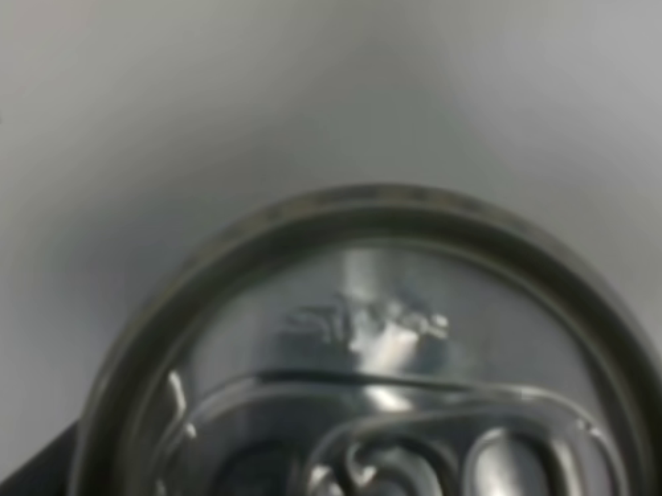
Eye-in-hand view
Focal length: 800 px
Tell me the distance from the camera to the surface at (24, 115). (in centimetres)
19.8 centimetres

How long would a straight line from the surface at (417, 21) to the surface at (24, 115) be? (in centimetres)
9.8 centimetres

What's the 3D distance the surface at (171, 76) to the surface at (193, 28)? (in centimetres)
1.3 centimetres

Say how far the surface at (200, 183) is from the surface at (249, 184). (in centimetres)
1.2 centimetres

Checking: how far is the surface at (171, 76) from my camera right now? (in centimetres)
19.9 centimetres

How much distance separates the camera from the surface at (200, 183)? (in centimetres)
19.4 centimetres

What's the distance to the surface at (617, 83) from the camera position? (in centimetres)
19.6 centimetres

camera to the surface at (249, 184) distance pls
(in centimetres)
19.4 centimetres

